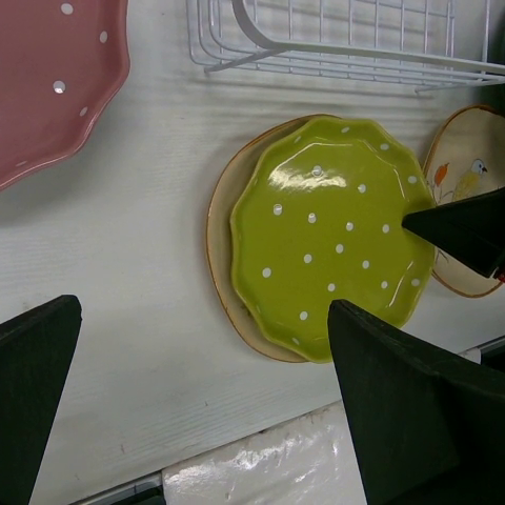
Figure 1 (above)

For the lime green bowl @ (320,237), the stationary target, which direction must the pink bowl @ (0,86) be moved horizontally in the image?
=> Right.
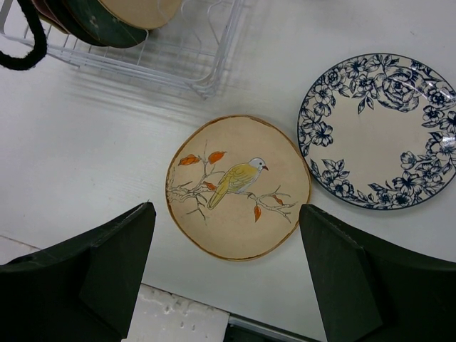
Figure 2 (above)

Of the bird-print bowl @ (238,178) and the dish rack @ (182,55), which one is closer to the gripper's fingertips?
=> The bird-print bowl.
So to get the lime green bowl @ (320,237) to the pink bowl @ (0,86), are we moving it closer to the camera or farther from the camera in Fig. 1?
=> Closer.
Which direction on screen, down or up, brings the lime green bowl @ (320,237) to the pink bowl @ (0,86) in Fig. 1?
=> Up.
